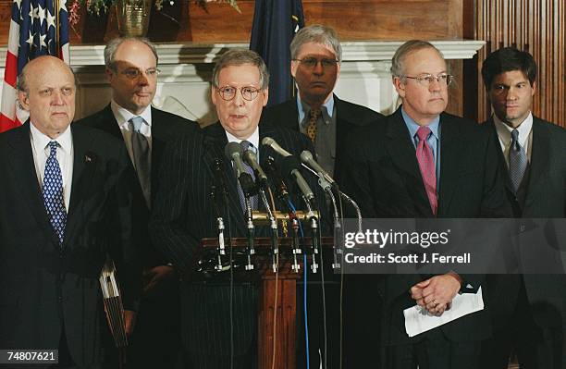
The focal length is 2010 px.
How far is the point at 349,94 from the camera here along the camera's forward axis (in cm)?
1201

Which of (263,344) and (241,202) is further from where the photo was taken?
(241,202)

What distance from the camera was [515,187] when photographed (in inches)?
367

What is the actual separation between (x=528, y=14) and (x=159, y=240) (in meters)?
4.76

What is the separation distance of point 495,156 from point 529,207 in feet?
2.06

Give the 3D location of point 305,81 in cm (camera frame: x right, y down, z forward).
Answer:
(11, -51, 994)

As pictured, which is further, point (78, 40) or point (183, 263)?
point (78, 40)

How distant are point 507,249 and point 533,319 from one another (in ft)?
1.15

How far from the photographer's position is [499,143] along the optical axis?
31.2 feet

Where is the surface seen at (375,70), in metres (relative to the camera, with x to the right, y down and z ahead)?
(0.55, -0.68, 11.95)

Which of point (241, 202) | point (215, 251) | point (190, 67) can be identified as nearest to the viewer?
point (215, 251)

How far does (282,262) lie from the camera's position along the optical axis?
661 cm

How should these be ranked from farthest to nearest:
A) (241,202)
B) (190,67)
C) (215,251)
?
(190,67)
(241,202)
(215,251)

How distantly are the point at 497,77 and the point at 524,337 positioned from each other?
1.37m

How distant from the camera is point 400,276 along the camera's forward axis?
806cm

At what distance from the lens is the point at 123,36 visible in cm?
1114

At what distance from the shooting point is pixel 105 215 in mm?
8477

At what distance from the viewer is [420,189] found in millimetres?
8281

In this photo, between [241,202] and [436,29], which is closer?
[241,202]

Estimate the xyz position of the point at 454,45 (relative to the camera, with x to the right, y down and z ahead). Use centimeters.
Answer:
(99, -80, 1168)

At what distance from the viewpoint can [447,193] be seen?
8.27 metres

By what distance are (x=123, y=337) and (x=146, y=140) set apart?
70.9 inches

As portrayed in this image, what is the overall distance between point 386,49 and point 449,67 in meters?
0.57
